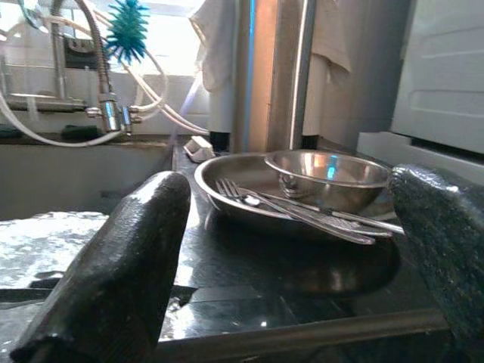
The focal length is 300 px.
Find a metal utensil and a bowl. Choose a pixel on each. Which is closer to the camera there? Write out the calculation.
Metal utensil: at (228, 187), depth ≈ 30.1 cm
Bowl: at (335, 190), depth ≈ 23.9 cm
Depths: 23.9 < 30.1
Closer: bowl
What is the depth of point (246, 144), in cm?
41.8
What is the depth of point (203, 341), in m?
0.143
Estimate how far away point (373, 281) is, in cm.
19.1
